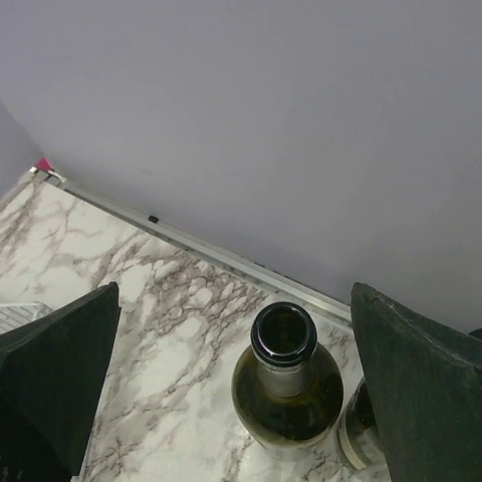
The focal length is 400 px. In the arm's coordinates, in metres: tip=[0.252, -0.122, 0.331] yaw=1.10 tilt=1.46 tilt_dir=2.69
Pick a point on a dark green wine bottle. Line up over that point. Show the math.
Dark green wine bottle: pixel (287, 382)
Spot straight below the gripper: (244, 324)
Gap right in the picture ~ 0.017 m
Gap up in the picture ~ -0.017 m
Picture right, in the arm's axes = (cos(yaw), sin(yaw)) = (cos(1.10), sin(1.10)) = (0.454, 0.891)
Picture up, in the arm's axes = (-sin(yaw), cos(yaw)) = (-0.891, 0.454)
Move = gap right * picture right + gap up * picture up = 0.017 * (0.454, 0.891) + (-0.017) * (-0.891, 0.454) = (0.023, 0.007) m
Target = tip + move = (0.252, -0.122) + (0.023, 0.007) = (0.275, -0.115) m
Length of the move = sqrt(0.023**2 + 0.007**2) = 0.024 m
Lined up before the move (within 0.02 m)? 0.024 >= 0.02, so no
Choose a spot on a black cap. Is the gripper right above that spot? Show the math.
Black cap: pixel (282, 331)
Spot straight below the gripper: (244, 324)
Gap right in the picture ~ 0.016 m
Gap up in the picture ~ -0.003 m
Picture right, in the arm's axes = (cos(yaw), sin(yaw)) = (cos(1.10), sin(1.10)) = (0.454, 0.891)
Picture up, in the arm's axes = (-sin(yaw), cos(yaw)) = (-0.891, 0.454)
Move = gap right * picture right + gap up * picture up = 0.016 * (0.454, 0.891) + (-0.003) * (-0.891, 0.454) = (0.010, 0.013) m
Target = tip + move = (0.252, -0.122) + (0.010, 0.013) = (0.262, -0.109) m
Length of the move = sqrt(0.010**2 + 0.013**2) = 0.016 m
Lined up (within 0.02 m)? 0.016 < 0.02, so yes
